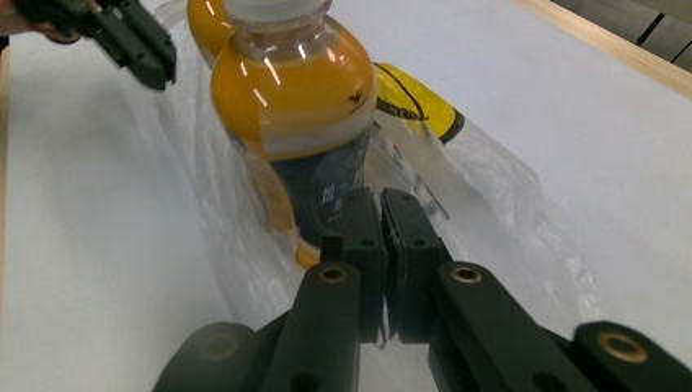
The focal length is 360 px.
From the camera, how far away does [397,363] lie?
0.592ft

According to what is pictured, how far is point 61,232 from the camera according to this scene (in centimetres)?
23.4

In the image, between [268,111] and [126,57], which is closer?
[268,111]

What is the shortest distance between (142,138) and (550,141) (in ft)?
1.044

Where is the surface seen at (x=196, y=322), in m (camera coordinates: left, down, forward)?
(0.083, 0.071, 0.197)

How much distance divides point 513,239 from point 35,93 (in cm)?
42.1

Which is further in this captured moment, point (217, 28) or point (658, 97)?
point (658, 97)

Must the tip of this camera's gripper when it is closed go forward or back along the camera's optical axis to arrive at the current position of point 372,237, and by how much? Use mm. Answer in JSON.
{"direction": "back", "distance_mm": 31}

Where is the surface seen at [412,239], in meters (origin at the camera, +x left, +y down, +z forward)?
(-0.015, 0.010, 0.078)

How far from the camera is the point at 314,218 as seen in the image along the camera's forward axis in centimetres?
15.2

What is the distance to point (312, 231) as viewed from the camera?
163 millimetres

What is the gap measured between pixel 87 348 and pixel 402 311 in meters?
0.198

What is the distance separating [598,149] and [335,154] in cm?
23.5

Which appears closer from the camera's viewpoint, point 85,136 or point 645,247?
point 645,247

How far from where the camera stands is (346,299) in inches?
2.48

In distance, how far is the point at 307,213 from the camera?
0.149 meters

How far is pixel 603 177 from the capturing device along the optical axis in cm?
24.5

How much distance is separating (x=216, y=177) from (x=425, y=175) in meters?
0.147

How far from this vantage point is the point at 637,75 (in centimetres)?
30.8

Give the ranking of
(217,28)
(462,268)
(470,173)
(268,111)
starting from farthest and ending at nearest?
(470,173) → (217,28) → (268,111) → (462,268)

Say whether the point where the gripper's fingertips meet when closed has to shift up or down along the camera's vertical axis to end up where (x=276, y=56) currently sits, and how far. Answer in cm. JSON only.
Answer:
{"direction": "up", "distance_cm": 4.8}

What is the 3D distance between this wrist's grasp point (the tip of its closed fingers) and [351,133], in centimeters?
3.0

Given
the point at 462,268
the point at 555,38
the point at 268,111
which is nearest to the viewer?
the point at 462,268

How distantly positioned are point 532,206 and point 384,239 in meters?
0.182

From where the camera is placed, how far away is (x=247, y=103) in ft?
0.359

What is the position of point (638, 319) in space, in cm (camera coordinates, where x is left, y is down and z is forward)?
(-15.8, 6.7, 19.0)

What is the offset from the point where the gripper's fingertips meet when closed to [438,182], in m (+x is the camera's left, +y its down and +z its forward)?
(-0.055, -0.016, 0.131)
